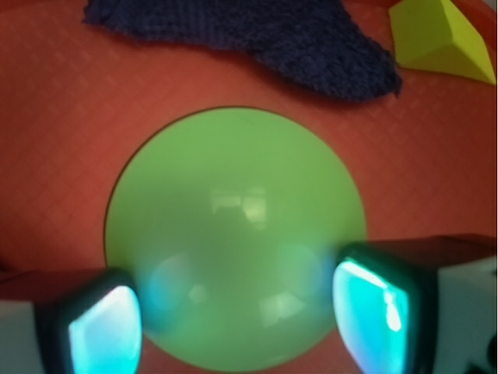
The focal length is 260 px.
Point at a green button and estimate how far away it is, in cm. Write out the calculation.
Pixel: (233, 233)
Opposite edges: (112, 196), (331, 274)
Size in pixels = √((331 − 112)² + (274 − 196)²) = 232 px
Real size ≈ 6.1 cm
Depth = focal length × real size ÷ size in pixels = 260 × 6.1 ÷ 232 = 6.8 cm
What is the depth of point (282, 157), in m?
0.068
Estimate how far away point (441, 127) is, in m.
0.107
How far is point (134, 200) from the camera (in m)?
0.065
